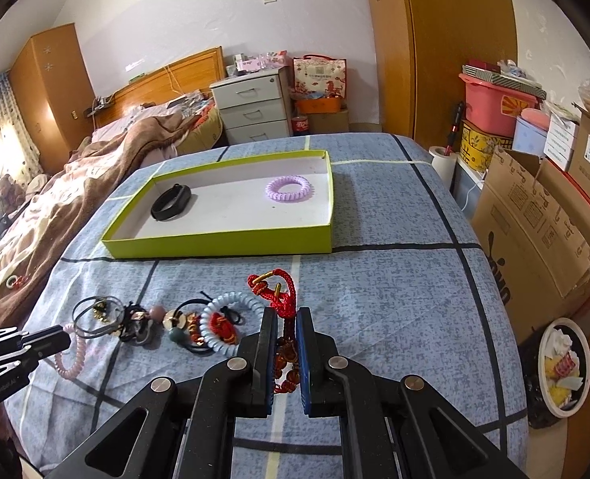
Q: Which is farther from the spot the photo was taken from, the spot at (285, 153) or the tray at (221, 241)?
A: the spot at (285, 153)
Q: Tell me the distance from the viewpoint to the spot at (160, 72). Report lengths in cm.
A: 136.7 cm
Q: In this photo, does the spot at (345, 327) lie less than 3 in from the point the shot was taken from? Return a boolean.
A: false
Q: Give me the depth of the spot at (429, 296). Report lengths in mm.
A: 170 mm
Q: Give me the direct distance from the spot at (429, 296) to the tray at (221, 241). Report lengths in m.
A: 0.185 m
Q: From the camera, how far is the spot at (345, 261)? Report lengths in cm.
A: 20.8 cm
